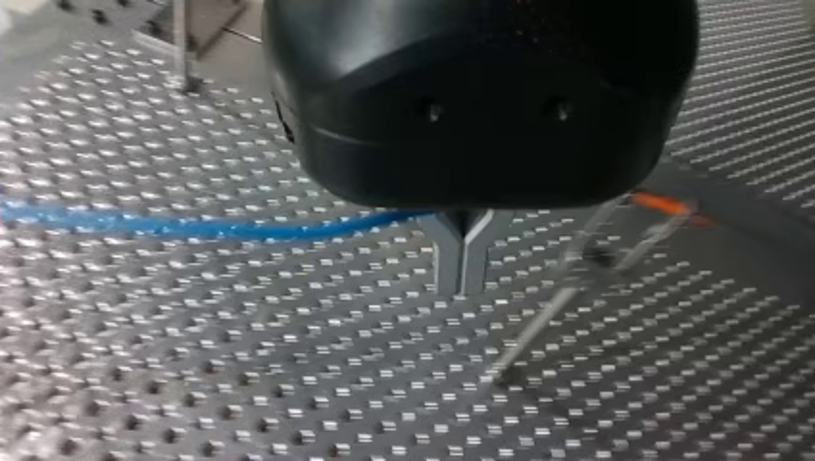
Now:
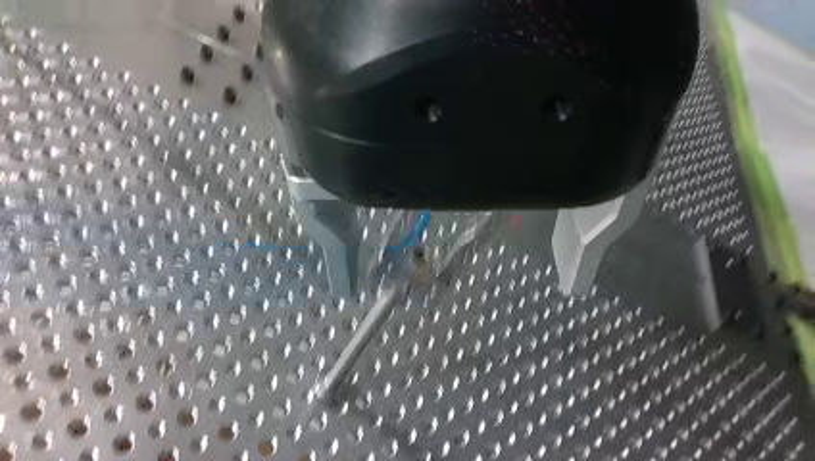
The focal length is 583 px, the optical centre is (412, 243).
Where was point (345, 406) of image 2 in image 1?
[509, 388]
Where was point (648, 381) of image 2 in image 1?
[787, 362]
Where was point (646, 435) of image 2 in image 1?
[789, 412]
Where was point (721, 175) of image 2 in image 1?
out of view
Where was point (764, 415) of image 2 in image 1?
out of view
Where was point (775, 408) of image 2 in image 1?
out of view
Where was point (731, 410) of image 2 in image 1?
out of view
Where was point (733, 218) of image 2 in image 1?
out of view
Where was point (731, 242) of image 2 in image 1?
out of view
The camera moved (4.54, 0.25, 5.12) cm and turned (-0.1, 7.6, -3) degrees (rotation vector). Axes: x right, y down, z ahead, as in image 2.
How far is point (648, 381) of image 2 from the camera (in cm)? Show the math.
Match in image 1: (787, 362)
Lens distortion: small
With the camera's turn undone = (787, 362) rotated by (0.1, -7.6, 3) degrees = (680, 369)
Parallax in x = 680 − 648 = 32 px
Pixels from centre = 680 − 412 = 268 px
Depth = (focal length × move right − pixels from centre × move ahead) ÷ parallax = (583 × 4.54 − 268 × 5.12) ÷ 32 = (2646.82 − 1372.16) ÷ 32 = 1274.66 ÷ 32 = 39.8 cm
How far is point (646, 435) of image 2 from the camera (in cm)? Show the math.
Match in image 1: (789, 412)
Lens distortion: small
With the camera's turn undone = (789, 412) rotated by (0.1, -7.6, 3) degrees = (679, 415)
Parallax in x = 679 − 646 = 33 px
Pixels from centre = 679 − 412 = 267 px
Depth = (focal length × move right − pixels from centre × move ahead) ÷ parallax = (583 × 4.54 − 267 × 5.12) ÷ 33 = (2646.82 − 1367.04) ÷ 33 = 1279.78 ÷ 33 = 38.8 cm
